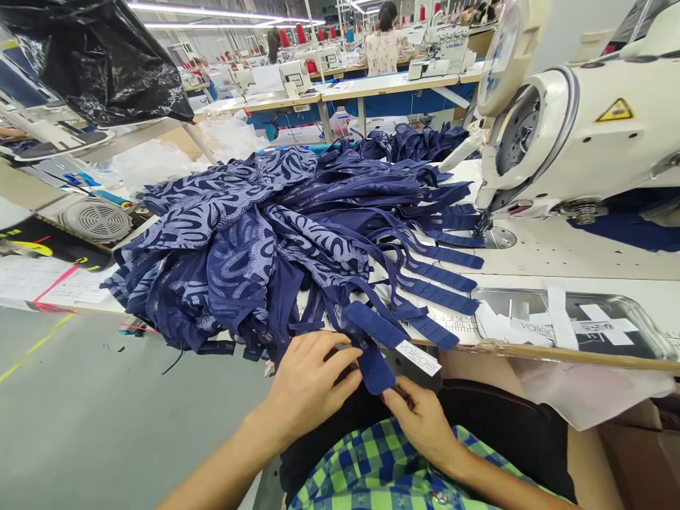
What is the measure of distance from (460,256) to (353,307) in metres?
0.19

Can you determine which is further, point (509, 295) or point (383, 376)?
point (509, 295)

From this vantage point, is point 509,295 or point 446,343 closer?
point 446,343

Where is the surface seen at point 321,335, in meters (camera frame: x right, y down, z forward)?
(-0.021, 0.117, 0.244)

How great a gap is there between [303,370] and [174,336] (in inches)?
7.30

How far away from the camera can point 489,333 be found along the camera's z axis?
257 mm

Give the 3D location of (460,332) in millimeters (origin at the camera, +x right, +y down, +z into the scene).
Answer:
(139, 118, 263)

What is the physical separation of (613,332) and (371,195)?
0.35m

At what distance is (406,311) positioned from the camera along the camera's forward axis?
0.28 metres

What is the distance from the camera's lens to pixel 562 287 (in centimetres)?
27.5

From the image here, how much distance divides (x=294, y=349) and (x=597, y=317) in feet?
1.12

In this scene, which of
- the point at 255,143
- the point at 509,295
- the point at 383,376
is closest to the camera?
the point at 383,376

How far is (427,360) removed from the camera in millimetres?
241

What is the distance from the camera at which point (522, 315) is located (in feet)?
0.87

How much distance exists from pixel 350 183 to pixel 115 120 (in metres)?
0.38

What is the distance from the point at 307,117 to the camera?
5.023ft

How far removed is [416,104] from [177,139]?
146.2 centimetres

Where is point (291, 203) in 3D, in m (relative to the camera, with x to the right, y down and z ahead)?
(-0.078, -0.109, 0.358)

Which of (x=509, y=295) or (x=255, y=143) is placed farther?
(x=255, y=143)

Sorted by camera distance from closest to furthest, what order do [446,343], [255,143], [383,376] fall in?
1. [383,376]
2. [446,343]
3. [255,143]

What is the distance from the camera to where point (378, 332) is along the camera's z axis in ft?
0.87

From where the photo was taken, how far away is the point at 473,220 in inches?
14.79

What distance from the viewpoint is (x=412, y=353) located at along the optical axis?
24.8cm
